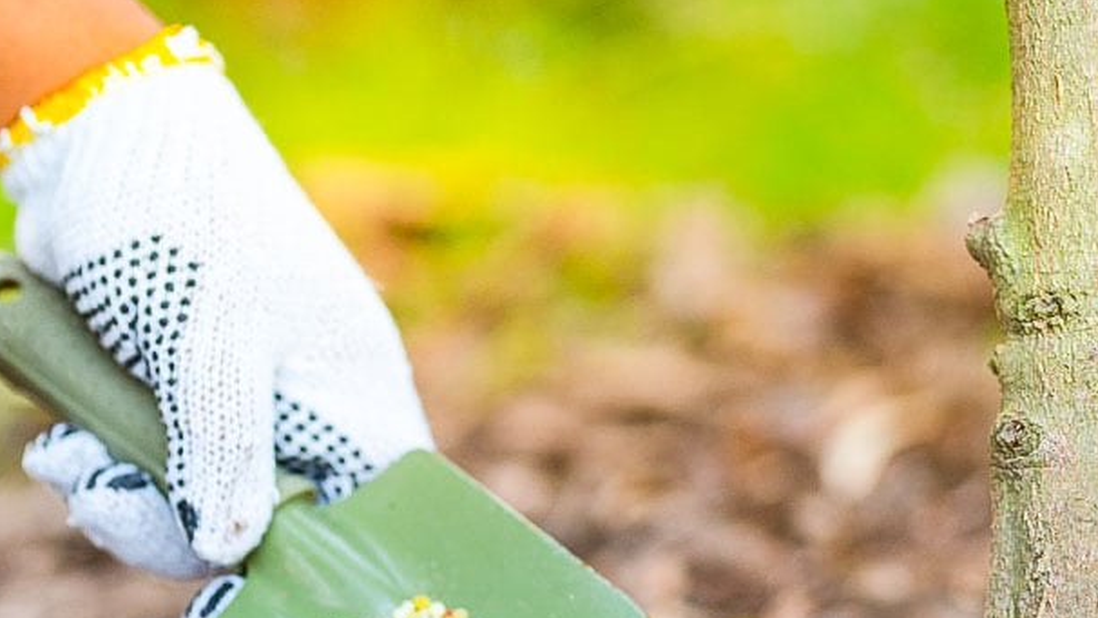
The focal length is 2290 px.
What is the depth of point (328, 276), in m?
0.766
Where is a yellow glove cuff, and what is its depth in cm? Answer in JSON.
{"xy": [102, 84], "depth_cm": 74.3}
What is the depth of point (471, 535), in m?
0.757
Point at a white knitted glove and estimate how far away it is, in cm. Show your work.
Pixel: (203, 307)
Edges: (111, 67), (263, 530)
Apparent size = sqrt((263 - 111)^2 + (530 - 67)^2) = 487 px
Actual size ≈ 15.8 cm
Depth = focal length * actual size / apparent size = 2290 * 15.8 / 487 = 74.3 cm
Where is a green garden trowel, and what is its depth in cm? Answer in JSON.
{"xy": [365, 540], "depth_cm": 76.0}
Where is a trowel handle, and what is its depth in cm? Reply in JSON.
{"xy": [66, 361], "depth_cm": 75.4}
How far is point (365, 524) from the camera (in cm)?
76.3
